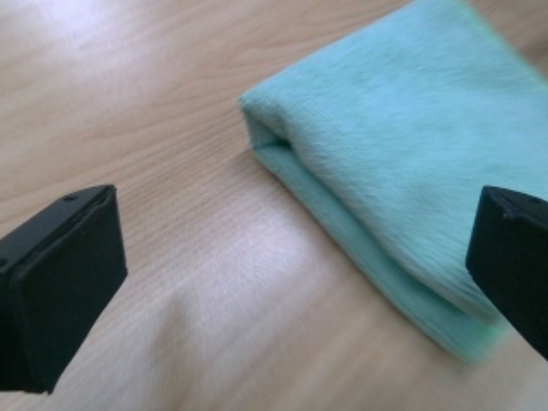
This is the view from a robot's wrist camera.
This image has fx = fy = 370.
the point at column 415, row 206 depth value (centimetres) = 11.9
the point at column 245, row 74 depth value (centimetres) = 18.3
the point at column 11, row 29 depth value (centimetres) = 19.0
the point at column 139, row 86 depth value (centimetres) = 17.6
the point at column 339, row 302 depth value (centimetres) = 13.2
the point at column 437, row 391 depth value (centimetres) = 12.0
